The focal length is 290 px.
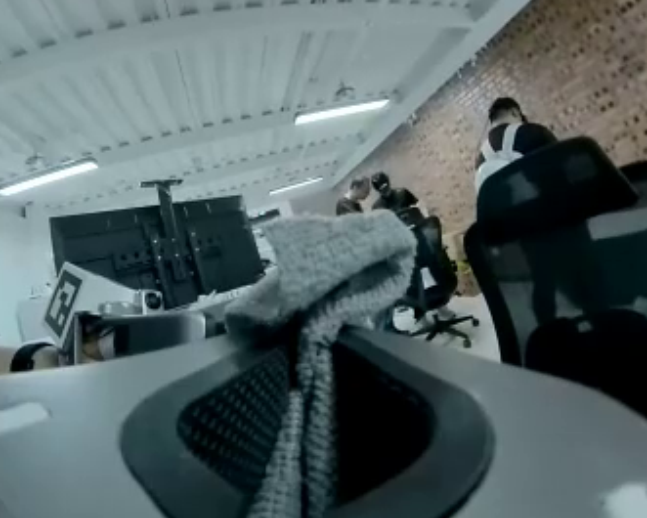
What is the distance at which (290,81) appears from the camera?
2.731 metres

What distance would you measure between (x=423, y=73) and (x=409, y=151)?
1190 mm

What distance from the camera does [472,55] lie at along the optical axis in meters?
2.411

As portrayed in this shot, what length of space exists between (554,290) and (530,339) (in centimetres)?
13.5

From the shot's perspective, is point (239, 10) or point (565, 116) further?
point (565, 116)

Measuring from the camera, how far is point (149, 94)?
216.0 cm

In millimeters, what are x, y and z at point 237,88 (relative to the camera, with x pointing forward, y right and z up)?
(2574, -887, 1679)

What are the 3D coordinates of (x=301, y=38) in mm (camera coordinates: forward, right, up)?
(2080, -188, 1887)

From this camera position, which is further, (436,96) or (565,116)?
(436,96)

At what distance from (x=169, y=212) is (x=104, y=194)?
3607 millimetres

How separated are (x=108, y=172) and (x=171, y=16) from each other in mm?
2733

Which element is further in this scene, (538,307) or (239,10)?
(239,10)

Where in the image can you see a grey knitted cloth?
(313, 274)

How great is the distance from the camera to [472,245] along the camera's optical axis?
2.533 feet

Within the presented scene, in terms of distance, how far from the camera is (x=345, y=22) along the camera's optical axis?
6.013ft

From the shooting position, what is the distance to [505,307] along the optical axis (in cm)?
70.9

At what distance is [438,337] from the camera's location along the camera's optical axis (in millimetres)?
2674

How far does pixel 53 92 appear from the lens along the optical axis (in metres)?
1.612
